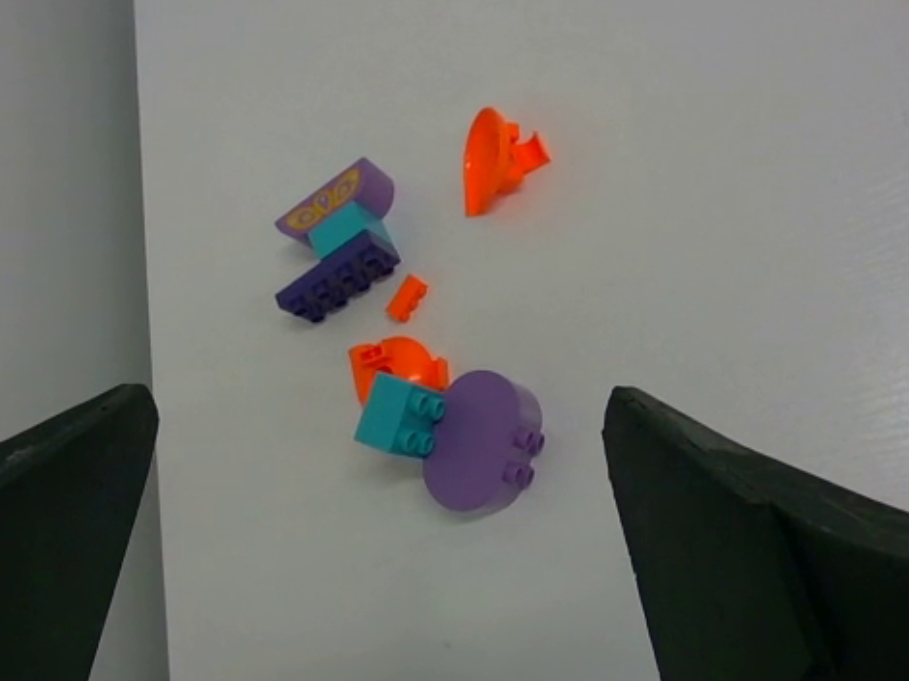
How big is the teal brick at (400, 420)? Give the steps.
True size ~ 3.0 cm
Opposite edges: (390, 451), (413, 383)
Size in pixels = sqrt((413 - 390)**2 + (451 - 383)**2) = 72 px
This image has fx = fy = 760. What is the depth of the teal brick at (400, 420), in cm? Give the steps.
Distance = focal length * true size / size in pixels = 760 * 3.0 / 72 = 31.7 cm
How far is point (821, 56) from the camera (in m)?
0.334
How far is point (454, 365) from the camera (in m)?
0.385
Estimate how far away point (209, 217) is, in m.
0.493
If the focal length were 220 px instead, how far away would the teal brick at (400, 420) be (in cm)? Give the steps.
Distance = focal length * true size / size in pixels = 220 * 3.0 / 72 = 9.2 cm
